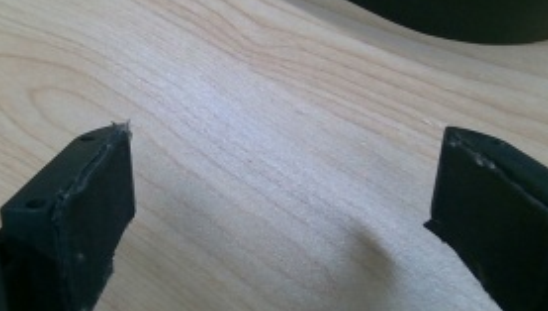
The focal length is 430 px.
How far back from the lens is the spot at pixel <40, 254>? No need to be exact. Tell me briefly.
Approximately 6 centimetres.

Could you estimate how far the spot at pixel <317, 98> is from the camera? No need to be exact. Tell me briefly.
14 centimetres from the camera.

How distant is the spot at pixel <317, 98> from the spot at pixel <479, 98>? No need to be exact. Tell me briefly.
Just about 5 centimetres.

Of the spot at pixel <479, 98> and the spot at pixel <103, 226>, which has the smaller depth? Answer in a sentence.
The spot at pixel <103, 226> is closer to the camera.

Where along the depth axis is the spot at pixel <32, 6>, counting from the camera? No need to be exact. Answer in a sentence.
I'd estimate 14 centimetres.

